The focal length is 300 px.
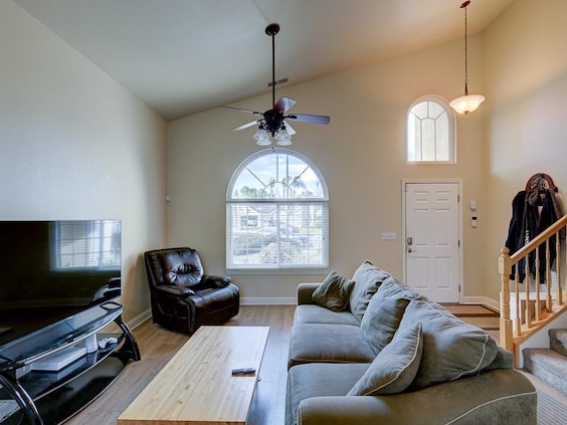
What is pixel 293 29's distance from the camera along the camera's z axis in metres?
3.53

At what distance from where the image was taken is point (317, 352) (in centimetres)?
214

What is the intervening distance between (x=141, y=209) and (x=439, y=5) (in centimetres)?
494

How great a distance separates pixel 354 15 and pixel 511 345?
395 centimetres

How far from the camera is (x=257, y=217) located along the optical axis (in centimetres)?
523

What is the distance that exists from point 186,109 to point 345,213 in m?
3.15

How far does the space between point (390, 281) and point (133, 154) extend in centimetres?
373

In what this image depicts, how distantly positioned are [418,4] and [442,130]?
221cm

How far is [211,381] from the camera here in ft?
6.33

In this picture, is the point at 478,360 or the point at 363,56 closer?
the point at 478,360

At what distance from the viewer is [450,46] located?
517 centimetres

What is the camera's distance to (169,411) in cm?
161

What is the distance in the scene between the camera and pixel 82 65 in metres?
3.19

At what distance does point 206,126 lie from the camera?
17.3 feet

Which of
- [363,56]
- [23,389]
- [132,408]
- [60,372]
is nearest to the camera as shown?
[132,408]

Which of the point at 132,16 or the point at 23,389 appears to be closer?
the point at 23,389

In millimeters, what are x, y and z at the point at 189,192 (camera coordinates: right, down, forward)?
(-1627, -348, 5281)

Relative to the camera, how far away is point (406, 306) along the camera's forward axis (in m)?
2.04

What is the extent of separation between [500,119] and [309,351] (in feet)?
16.0

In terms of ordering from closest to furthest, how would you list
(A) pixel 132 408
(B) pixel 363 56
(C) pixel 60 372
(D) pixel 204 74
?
(A) pixel 132 408 → (C) pixel 60 372 → (D) pixel 204 74 → (B) pixel 363 56

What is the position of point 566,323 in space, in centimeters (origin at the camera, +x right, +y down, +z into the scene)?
(275, 108, 294)

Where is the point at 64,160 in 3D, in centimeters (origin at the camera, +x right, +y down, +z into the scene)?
(-211, -50, 295)

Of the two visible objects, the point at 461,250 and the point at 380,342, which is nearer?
the point at 380,342
